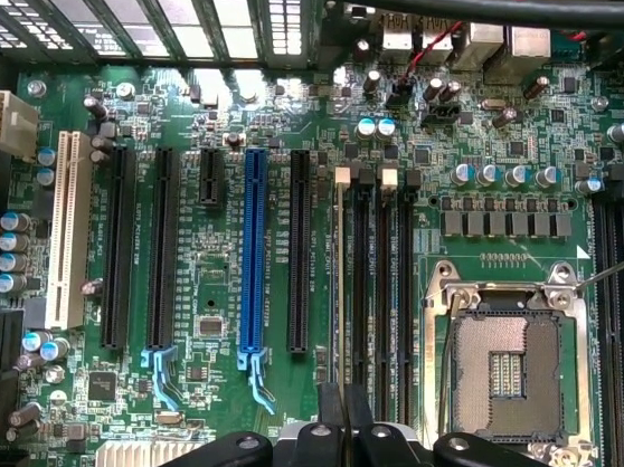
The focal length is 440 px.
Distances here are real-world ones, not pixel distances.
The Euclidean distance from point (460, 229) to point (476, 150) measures 4.0 centimeters.
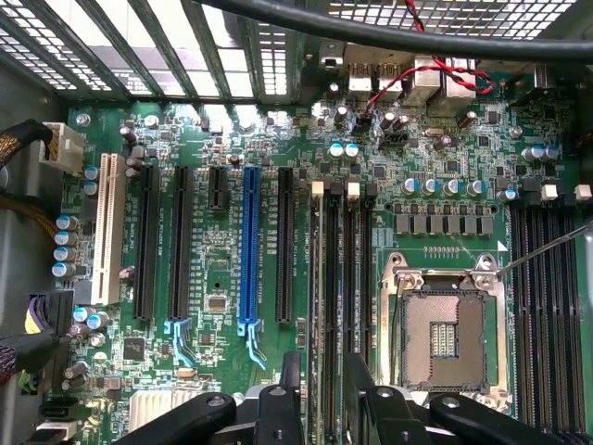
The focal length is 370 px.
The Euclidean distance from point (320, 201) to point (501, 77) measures 14.0 centimeters.
